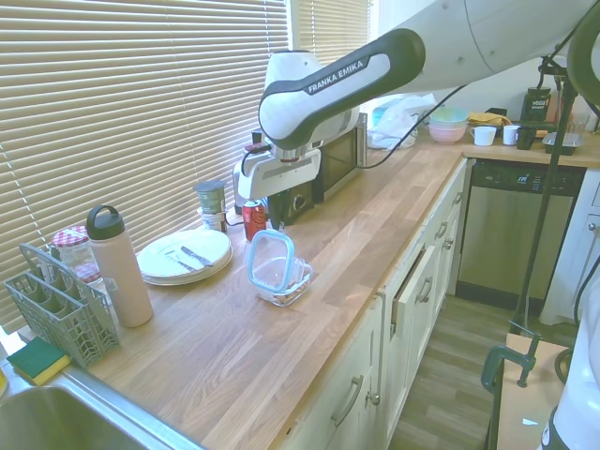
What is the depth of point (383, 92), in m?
0.445
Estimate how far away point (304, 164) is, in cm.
74.9
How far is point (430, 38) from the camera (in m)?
0.408
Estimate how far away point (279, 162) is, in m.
0.687
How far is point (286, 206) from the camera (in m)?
0.770
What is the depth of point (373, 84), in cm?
43.8
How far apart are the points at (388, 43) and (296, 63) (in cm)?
21.3
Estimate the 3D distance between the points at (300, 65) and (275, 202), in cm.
26.1
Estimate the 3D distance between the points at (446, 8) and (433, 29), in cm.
2.4
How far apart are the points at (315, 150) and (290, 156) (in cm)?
8.8
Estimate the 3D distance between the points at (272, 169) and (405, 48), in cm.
33.3
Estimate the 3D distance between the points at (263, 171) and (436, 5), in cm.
36.6
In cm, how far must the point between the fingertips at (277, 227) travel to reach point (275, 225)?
1.5
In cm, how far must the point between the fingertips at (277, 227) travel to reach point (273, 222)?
1.9
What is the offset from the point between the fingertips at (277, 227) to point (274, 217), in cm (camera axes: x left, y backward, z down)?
0.4, 2.7, -2.2
